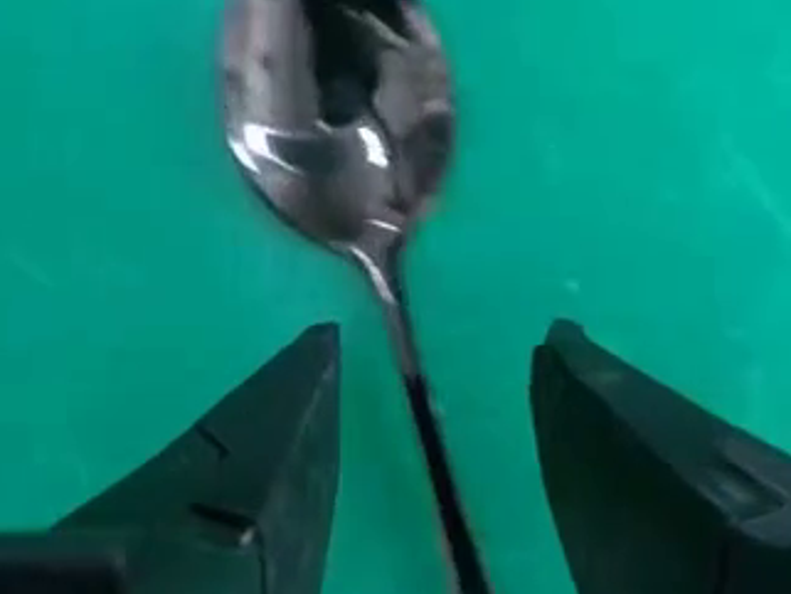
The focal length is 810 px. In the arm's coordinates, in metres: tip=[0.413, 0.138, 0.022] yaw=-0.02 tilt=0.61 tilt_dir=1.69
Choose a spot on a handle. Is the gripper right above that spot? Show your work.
Handle: pixel (427, 442)
Going straight down, the gripper lands at: (460, 387)
Gap right in the picture ~ -0.005 m
Gap up in the picture ~ -0.008 m
Picture right, in the arm's axes = (cos(yaw), sin(yaw)) = (cos(-0.02), sin(-0.02)) = (1.000, -0.020)
Picture up, in the arm's axes = (-sin(yaw), cos(yaw)) = (0.020, 1.000)
Move = gap right * picture right + gap up * picture up = -0.005 * (1.000, -0.020) + (-0.008) * (0.020, 1.000) = (-0.005, -0.008) m
Target = tip + move = (0.413, 0.138) + (-0.005, -0.008) = (0.408, 0.130) m
Distance to move = sqrt((-0.005)**2 + (-0.008)**2) = 0.009 m
Lined up (within 0.02 m)? 0.009 < 0.02, so yes
